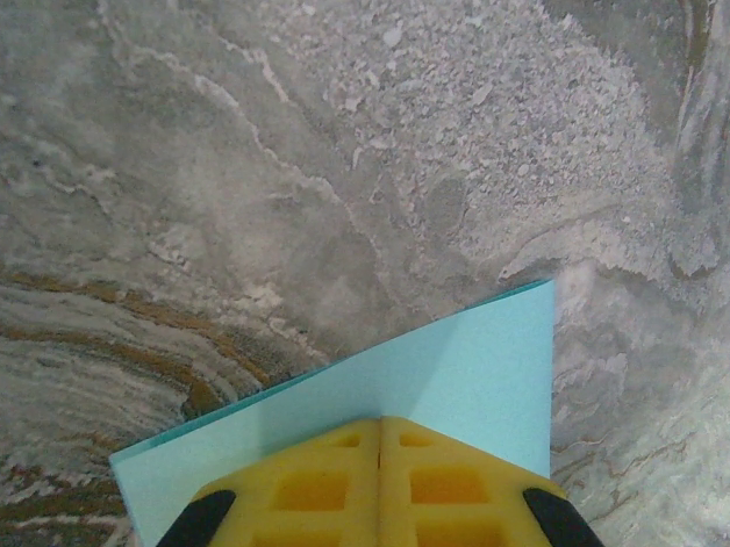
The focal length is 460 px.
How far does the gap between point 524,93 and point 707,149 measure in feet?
0.300

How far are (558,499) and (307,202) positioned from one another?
0.057 m

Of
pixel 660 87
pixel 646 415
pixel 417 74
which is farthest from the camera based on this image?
pixel 646 415

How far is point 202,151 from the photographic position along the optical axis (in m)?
0.064

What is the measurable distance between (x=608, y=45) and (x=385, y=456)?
0.106 meters

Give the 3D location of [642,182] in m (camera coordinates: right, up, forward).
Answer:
(0.079, 0.026, 0.128)

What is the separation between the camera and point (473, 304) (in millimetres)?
101

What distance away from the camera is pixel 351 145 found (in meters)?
0.077

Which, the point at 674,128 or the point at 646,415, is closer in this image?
the point at 674,128

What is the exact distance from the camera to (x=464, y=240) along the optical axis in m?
0.096

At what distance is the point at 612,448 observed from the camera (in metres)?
0.155

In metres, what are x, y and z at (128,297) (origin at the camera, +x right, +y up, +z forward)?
(-0.033, -0.003, 0.063)

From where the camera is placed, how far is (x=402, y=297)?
9.0cm

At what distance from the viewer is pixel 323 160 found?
7.5cm

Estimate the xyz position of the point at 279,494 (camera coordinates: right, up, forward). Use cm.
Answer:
(-1.3, -3.3, 6.7)

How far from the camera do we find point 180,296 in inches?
2.65

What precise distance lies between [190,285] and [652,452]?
0.188 metres

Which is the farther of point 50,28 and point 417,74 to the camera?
point 417,74

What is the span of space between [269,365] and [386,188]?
3.7 centimetres

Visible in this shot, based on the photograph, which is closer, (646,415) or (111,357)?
(111,357)

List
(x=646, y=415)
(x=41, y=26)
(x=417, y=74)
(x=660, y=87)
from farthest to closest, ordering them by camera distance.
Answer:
(x=646, y=415)
(x=660, y=87)
(x=417, y=74)
(x=41, y=26)

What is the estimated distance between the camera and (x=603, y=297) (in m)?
0.130
